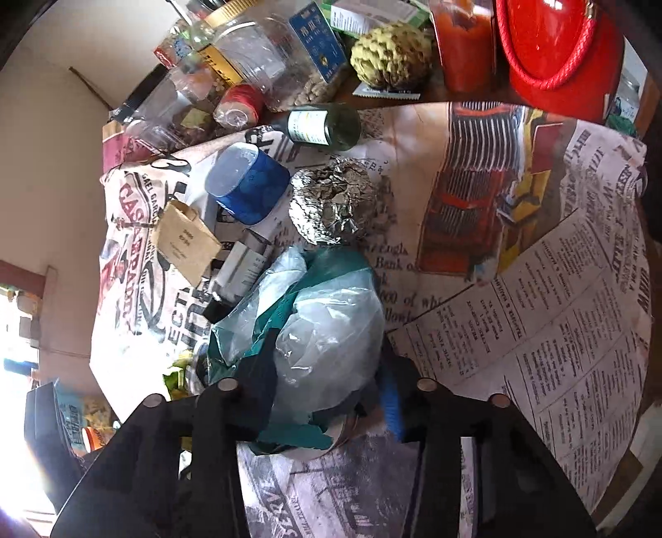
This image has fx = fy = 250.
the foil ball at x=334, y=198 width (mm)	51
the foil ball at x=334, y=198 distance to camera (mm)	139
